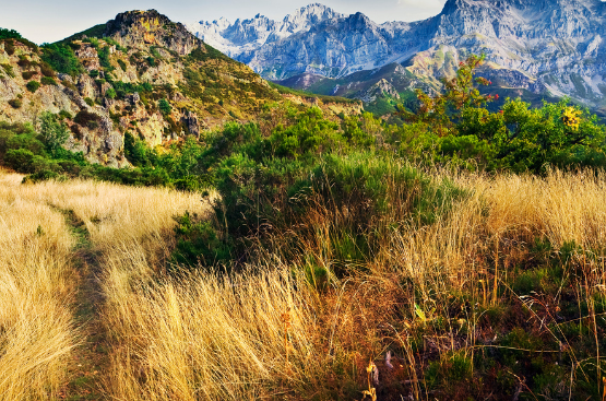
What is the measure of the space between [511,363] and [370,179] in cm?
272

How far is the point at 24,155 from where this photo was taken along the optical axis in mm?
20253

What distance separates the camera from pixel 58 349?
3369 millimetres

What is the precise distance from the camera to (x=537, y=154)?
1083cm

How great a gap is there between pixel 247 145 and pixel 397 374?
8.88 metres

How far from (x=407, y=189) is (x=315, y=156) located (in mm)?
2721

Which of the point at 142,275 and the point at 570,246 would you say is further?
the point at 142,275

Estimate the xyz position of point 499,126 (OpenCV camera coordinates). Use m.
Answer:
(7.48, -2.82, 12.16)

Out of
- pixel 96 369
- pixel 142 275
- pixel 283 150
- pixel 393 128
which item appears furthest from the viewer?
pixel 393 128

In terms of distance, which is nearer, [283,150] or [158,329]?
[158,329]

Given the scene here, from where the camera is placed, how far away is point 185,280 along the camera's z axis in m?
4.03

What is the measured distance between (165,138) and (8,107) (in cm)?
3634

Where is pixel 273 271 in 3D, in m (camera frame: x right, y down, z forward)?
(-0.31, 0.77, 3.68)

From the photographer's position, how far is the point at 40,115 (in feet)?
157

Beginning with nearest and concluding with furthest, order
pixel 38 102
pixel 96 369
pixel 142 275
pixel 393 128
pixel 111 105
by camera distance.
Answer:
pixel 96 369
pixel 142 275
pixel 393 128
pixel 38 102
pixel 111 105

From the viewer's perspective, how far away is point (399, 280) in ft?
10.5

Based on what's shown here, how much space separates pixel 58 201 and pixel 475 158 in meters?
12.4

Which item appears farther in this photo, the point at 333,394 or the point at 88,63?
the point at 88,63

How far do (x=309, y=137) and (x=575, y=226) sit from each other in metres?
6.14

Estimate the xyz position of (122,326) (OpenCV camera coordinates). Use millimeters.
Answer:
(-2000, 1396, 3848)

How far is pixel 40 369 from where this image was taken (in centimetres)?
315

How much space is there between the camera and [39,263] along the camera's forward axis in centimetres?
518

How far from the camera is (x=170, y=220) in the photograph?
6807 millimetres
